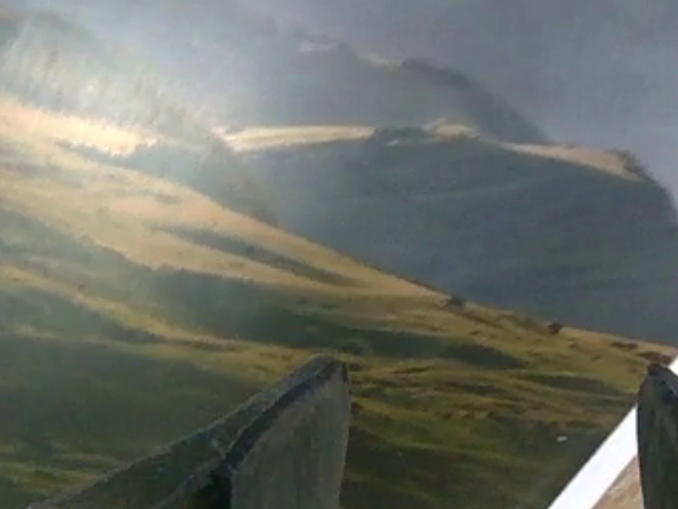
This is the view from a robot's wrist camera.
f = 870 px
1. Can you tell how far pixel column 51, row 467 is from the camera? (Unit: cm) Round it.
28
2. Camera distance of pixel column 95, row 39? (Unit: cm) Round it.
21
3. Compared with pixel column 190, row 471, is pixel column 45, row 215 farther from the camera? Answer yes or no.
yes
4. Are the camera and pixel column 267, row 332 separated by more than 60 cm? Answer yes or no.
no
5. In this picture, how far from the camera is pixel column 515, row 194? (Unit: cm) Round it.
23
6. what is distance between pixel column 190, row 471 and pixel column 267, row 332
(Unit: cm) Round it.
15
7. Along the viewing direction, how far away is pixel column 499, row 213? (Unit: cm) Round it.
23
